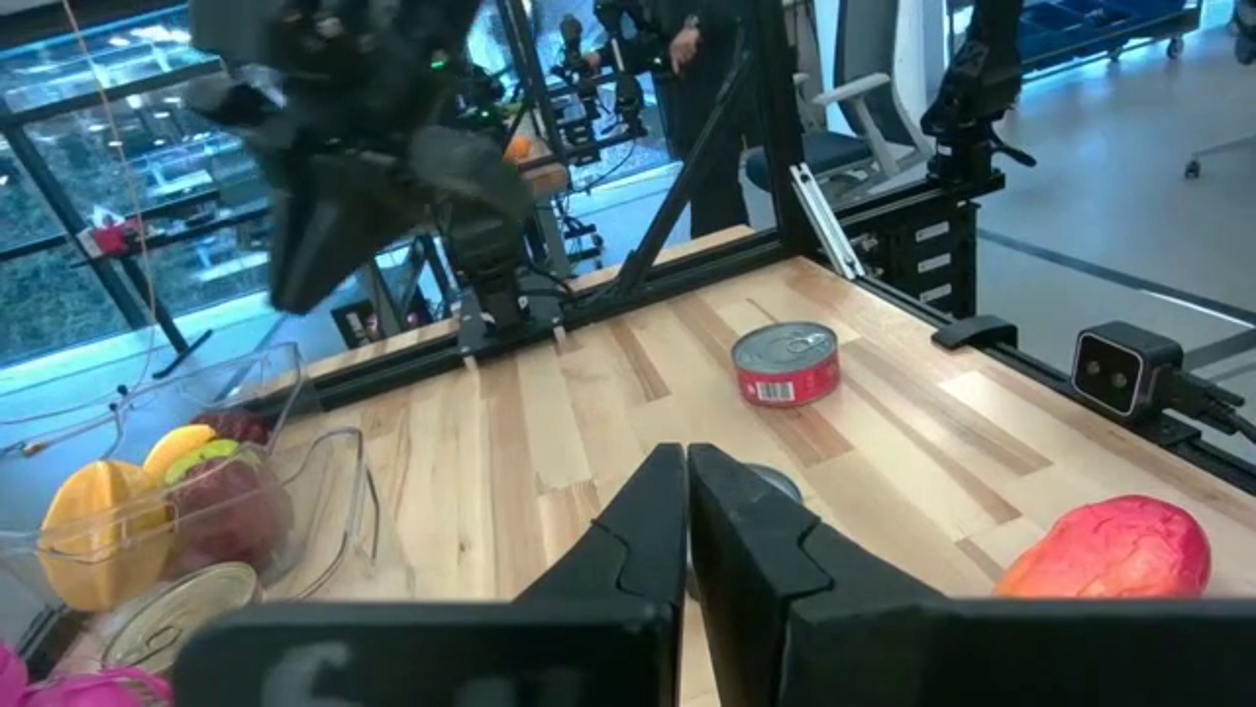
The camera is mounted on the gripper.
Swinging the camera to the right, is the gold-lidded can located at 216,590 lost from view later or earlier than the middle of the current shot?
Earlier.
When pixel columns are numbered from the right, which object has the smaller column index, the red can located at 787,352 or the gold-lidded can located at 216,590?
The red can.
